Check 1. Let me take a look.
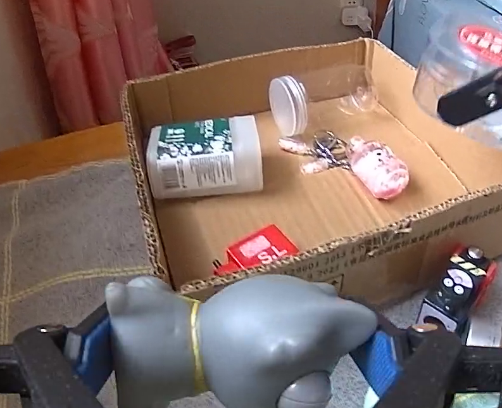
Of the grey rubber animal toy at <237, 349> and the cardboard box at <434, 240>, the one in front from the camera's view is the grey rubber animal toy.
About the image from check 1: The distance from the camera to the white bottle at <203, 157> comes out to 33.2 cm.
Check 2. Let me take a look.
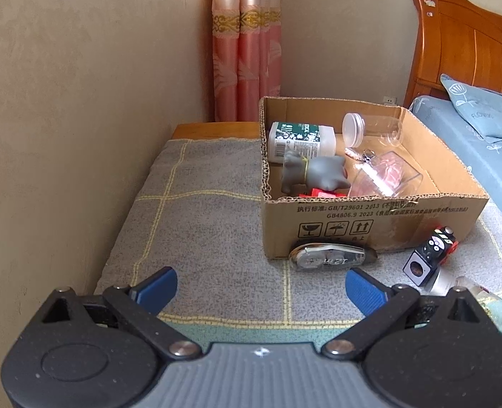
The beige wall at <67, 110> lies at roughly 19.4 cm from the camera.
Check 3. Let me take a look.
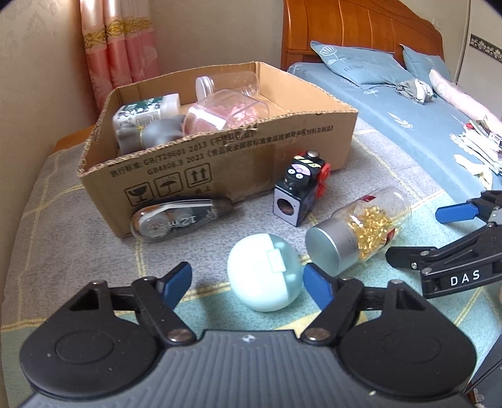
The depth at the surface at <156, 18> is 83.4 cm.
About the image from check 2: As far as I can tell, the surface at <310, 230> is 22.4 cm from the camera.
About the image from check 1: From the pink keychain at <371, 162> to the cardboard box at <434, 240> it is 10.0 cm.
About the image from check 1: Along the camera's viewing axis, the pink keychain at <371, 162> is 34.8 cm out.
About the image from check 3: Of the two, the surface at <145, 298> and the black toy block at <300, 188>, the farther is the black toy block at <300, 188>.
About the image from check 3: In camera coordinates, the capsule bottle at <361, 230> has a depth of 15.0 cm.
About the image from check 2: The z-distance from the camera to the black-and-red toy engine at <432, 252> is 19.9 cm.
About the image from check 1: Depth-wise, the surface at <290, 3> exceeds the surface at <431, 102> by 115.6 cm.
